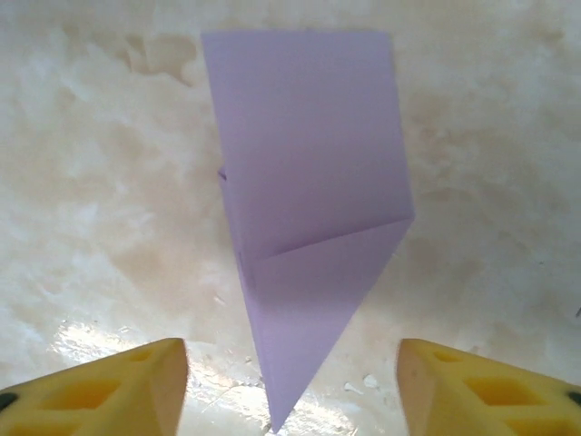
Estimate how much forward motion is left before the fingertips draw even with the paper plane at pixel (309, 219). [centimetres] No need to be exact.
Approximately 10 centimetres.
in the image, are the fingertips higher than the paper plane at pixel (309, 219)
No.
